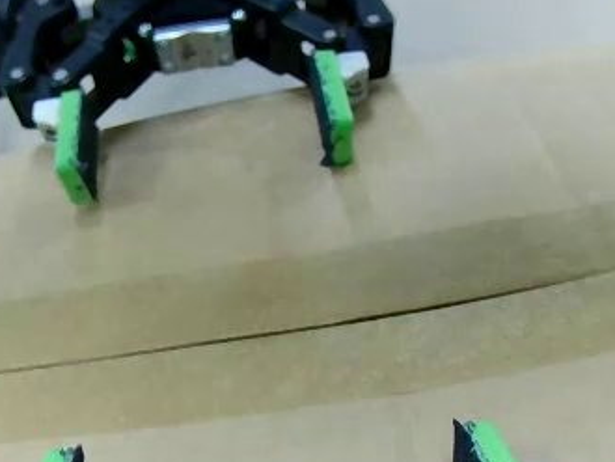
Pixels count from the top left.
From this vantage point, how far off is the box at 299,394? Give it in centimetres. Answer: About 16.2 centimetres.
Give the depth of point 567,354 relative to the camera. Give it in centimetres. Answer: About 15.8 centimetres.
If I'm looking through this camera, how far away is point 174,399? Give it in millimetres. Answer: About 164 millimetres.
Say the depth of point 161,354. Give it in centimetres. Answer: About 17.6 centimetres.
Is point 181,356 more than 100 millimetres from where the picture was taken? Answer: Yes.
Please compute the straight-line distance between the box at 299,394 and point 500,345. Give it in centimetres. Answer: About 5.2 centimetres.
